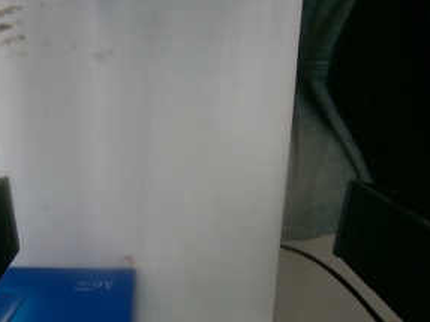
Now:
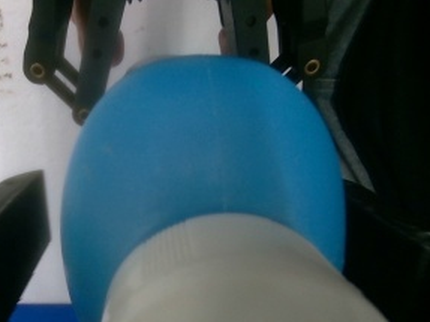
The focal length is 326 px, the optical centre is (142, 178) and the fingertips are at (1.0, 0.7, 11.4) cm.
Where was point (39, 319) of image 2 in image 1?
[35, 279]
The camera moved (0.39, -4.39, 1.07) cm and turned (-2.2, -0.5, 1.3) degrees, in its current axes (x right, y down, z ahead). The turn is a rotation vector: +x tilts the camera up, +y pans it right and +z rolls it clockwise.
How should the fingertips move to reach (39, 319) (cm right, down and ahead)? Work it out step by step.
Same point in image 1: (35, 279)
Lens distortion: small
With the camera's turn undone = (35, 279) rotated by (2.2, 0.5, -1.3) degrees = (41, 268)
Parallax in y = 268 - 319 = -51 px
Pixels from centre = 268 - 178 = 90 px
Depth = (focal length * move down - pixels from centre * move ahead) / parallax = (326 * (-4.39) - 90 * 1.07) / (-51) = (-1431.14 - 96.3) / (-51) = -1527.44 / (-51) = 29.9 cm
Right of the camera = (x - centre x) * depth / focal length = (39 - 142) * 29.9 / 326 = -9.4 cm
Down from the camera = (y - centre y) * depth / focal length = (319 - 178) * 29.9 / 326 = 12.9 cm
Offset = (right, down, depth) - fingertips = (-9.4, 12.9, 29.9) - (1.0, 0.7, 11.4) = (-10.4, 12.2, 18.5) cm
If I closed now, would that point be between the fingertips? no
